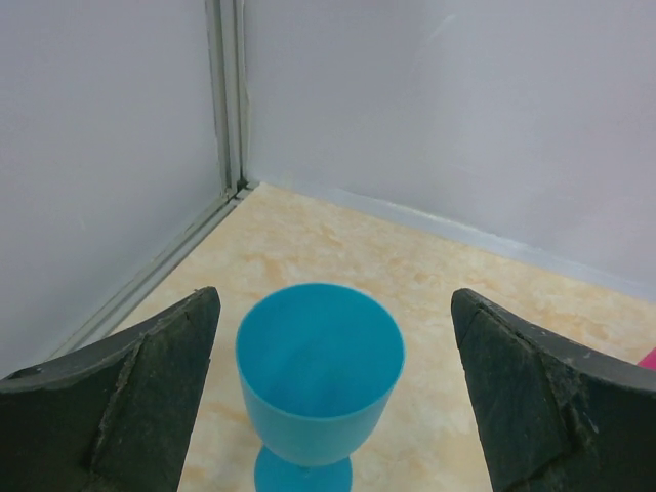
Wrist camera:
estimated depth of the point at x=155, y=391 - 0.098 m
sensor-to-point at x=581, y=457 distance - 0.071 m
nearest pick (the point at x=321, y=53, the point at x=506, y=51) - the point at x=506, y=51
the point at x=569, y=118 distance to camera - 0.433 m
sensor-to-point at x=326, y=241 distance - 0.507 m
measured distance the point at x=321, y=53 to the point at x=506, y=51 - 0.211 m
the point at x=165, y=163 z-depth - 0.480 m
